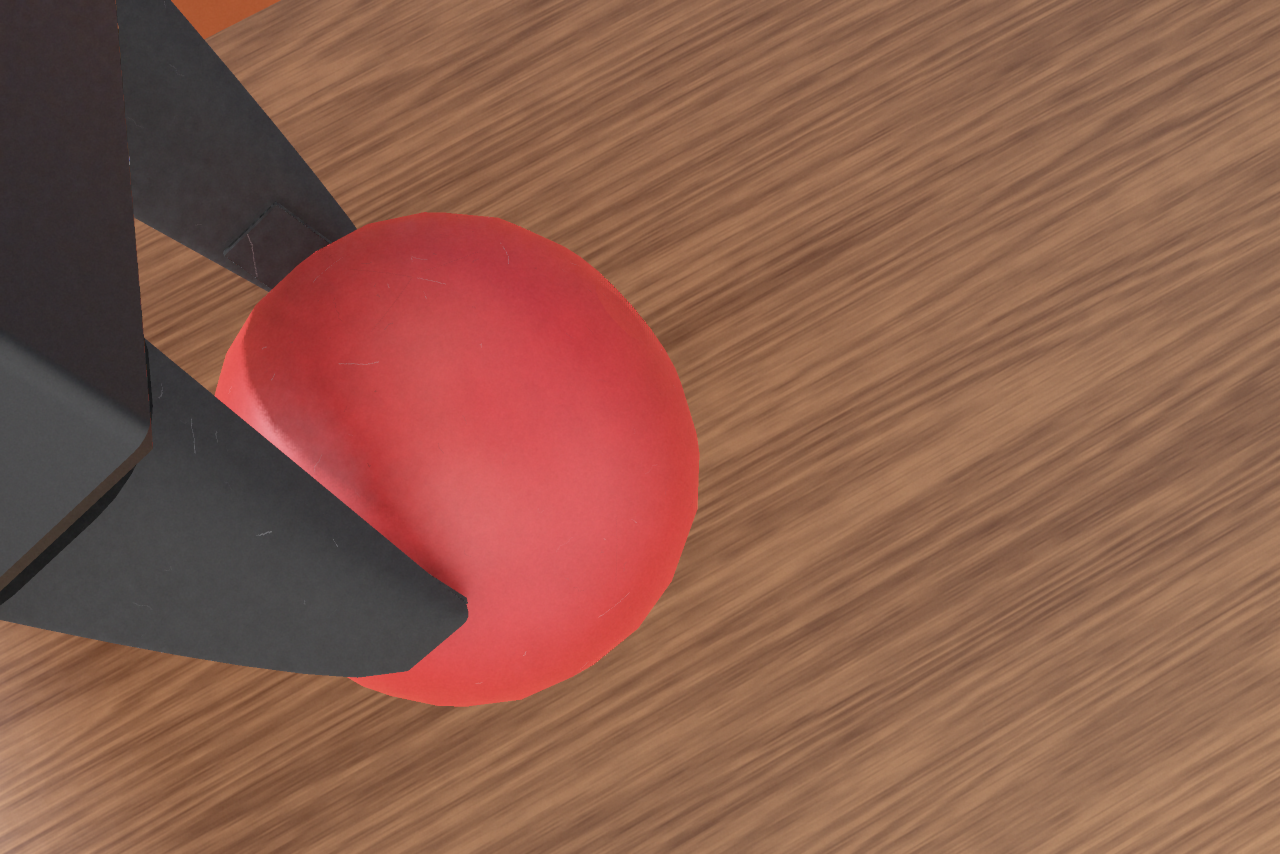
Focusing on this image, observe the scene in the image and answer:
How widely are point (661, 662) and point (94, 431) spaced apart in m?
0.978

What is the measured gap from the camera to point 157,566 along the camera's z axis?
249 millimetres

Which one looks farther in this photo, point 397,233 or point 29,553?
point 397,233

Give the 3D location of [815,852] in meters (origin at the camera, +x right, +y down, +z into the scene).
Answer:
(0.091, 0.222, 1.151)

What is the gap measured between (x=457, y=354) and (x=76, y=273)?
77 millimetres

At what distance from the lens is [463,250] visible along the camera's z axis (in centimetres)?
31.2

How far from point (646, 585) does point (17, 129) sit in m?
0.117

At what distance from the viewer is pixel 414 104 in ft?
4.262

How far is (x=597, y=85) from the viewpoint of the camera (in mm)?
1299

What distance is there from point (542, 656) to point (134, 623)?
74mm

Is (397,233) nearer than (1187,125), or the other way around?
(397,233)

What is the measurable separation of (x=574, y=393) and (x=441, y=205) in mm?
987

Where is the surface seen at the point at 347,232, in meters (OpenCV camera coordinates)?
(-0.047, -0.031, 0.352)

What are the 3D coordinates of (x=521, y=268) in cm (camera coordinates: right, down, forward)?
(-1.7, -2.2, 31.3)

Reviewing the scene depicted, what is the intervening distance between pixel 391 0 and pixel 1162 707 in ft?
1.989

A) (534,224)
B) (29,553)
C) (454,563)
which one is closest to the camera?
(29,553)

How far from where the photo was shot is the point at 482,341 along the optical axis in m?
0.301

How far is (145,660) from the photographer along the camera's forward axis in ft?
3.921

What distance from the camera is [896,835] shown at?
1153 millimetres

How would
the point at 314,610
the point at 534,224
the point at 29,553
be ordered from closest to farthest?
the point at 29,553 → the point at 314,610 → the point at 534,224

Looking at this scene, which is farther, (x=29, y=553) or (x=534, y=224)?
(x=534, y=224)

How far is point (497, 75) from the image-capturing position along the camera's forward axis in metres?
1.304

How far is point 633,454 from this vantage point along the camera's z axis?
30.8 centimetres
